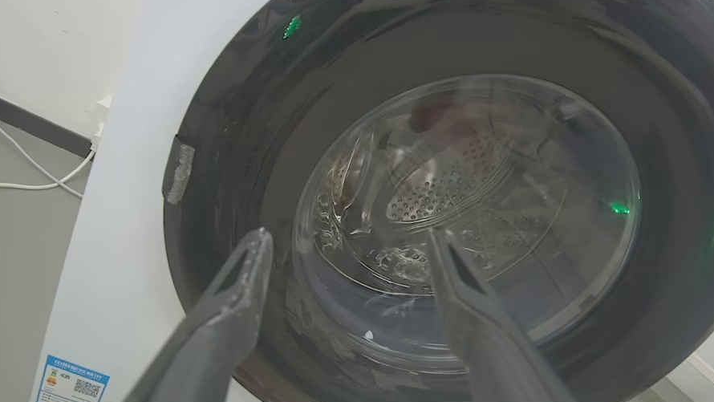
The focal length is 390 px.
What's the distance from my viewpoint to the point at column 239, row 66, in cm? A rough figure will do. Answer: 26cm
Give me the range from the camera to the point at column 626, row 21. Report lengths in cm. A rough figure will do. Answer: 25cm
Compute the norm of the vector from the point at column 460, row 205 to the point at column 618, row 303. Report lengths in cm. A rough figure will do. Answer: 17cm
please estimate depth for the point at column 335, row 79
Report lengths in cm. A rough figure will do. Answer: 27cm
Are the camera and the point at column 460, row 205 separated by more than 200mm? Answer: Yes
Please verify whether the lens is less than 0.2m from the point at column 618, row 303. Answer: No
